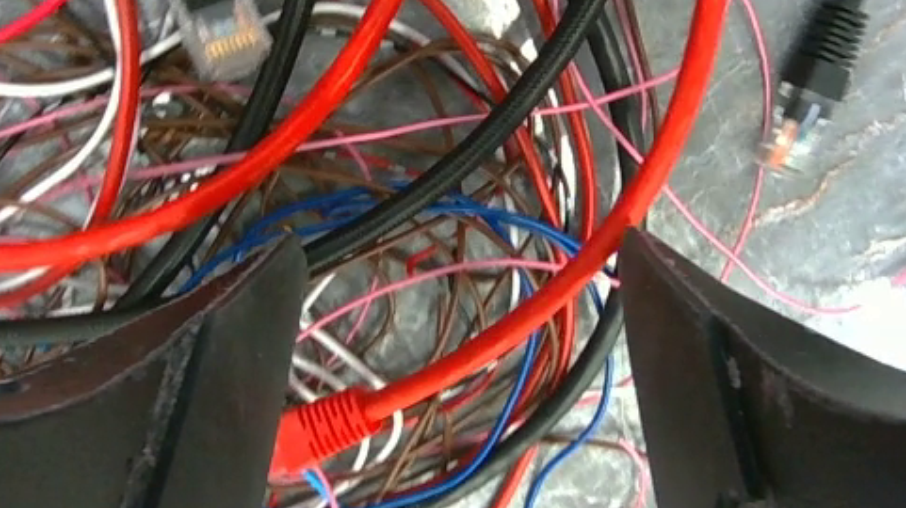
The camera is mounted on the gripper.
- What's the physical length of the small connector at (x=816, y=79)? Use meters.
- Somewhere around 0.043 m.
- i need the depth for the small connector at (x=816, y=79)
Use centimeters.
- Its depth is about 18.1 cm.
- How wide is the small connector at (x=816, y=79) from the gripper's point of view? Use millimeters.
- Best guess: 15 mm.
